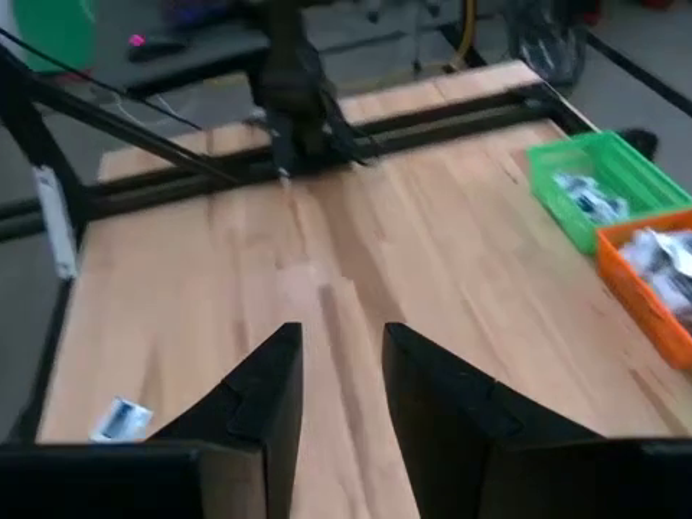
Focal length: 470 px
How far is the fingertip position from the orange basket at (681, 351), in cm? Round it. Format: JSON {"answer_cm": 44}
